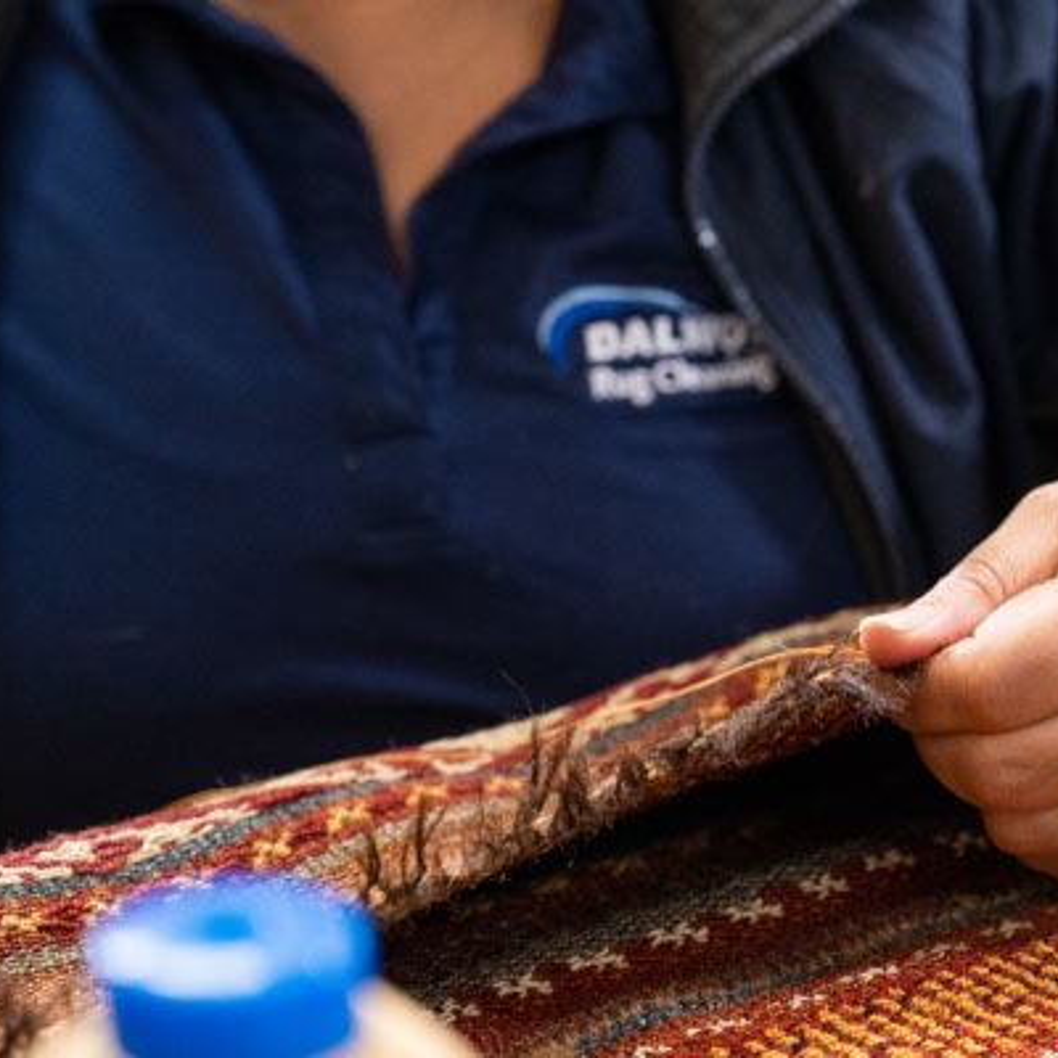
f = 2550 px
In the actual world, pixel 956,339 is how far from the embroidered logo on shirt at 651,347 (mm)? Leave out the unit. 99
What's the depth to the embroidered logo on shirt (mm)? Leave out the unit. 822
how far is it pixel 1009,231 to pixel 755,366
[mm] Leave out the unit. 101
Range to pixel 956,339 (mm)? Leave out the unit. 832
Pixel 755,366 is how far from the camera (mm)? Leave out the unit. 836
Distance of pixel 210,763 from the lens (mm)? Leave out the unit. 783
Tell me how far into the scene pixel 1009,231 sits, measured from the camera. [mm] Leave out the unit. 863
